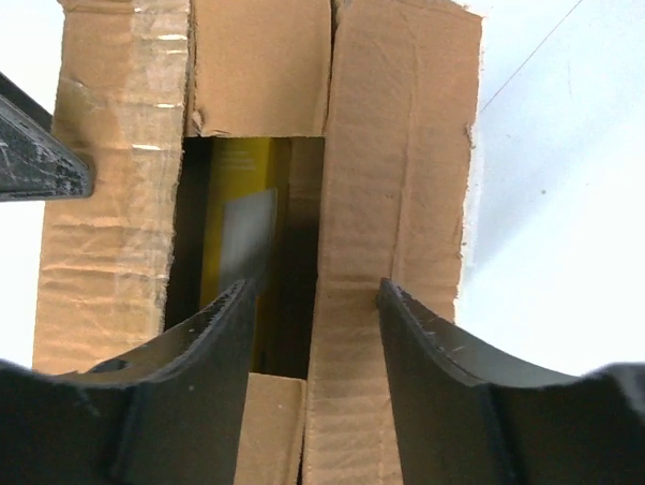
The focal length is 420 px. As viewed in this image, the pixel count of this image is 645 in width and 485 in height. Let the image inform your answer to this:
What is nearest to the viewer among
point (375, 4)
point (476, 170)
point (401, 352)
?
point (401, 352)

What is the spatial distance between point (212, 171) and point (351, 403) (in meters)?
0.157

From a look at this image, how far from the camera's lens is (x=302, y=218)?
0.276 m

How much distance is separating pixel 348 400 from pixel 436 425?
0.082 metres

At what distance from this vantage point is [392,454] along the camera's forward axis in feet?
0.509

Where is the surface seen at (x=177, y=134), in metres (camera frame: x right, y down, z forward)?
(-0.056, -0.042, 0.161)

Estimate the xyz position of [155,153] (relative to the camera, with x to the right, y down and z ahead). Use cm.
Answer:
(-6.4, -3.5, 16.2)

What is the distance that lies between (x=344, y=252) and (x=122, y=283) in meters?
0.086

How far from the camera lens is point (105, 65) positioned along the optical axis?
16.3cm

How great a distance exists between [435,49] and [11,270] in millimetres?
344

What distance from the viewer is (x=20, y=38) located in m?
0.333

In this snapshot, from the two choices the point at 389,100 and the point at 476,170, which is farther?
the point at 476,170

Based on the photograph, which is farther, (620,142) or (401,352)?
(620,142)

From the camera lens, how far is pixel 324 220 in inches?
5.89

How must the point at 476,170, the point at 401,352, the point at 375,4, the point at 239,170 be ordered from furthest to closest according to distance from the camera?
1. the point at 476,170
2. the point at 239,170
3. the point at 375,4
4. the point at 401,352

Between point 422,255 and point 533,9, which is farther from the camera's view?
point 533,9

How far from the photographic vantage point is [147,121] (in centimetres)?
16.2

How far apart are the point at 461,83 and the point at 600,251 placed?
17.2 cm

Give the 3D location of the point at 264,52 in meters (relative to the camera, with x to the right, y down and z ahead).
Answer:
(-0.022, -0.073, 0.157)

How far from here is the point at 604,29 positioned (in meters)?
0.263

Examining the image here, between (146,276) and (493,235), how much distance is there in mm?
213

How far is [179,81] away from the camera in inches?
6.33

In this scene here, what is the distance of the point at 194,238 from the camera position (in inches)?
9.87
